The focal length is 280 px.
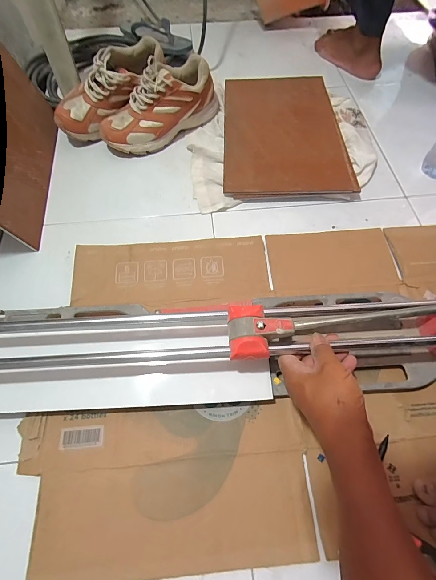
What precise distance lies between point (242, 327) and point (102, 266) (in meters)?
0.290

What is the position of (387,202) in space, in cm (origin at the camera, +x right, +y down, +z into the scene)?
(34.8, -18.0, 57.9)

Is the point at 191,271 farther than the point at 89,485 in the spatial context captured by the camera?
Yes

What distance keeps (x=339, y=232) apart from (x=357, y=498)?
16.62 inches

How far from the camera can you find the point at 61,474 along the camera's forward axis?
362 millimetres

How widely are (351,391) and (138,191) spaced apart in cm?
52.4

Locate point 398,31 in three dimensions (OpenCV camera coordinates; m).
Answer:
(0.572, -0.820, 0.892)

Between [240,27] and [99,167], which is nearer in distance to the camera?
[99,167]

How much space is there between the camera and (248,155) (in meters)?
0.601

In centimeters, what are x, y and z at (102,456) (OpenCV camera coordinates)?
(-15.1, 22.0, 37.1)

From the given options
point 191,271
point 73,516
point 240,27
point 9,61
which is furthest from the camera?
point 240,27

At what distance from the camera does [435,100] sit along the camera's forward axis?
0.733 meters

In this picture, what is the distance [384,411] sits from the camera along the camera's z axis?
39.5cm

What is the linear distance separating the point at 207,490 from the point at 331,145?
2.196 ft

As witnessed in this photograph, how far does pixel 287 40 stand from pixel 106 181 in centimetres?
74.7

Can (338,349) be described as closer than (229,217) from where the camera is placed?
Yes

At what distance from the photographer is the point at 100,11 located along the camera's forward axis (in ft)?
3.515

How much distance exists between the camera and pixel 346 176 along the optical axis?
0.560 meters

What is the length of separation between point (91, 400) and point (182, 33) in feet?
3.792

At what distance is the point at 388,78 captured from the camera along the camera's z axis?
2.549 feet

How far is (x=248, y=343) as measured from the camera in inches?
13.29

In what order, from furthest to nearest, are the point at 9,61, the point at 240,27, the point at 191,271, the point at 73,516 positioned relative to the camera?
the point at 240,27 → the point at 9,61 → the point at 191,271 → the point at 73,516

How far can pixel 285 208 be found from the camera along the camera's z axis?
573mm
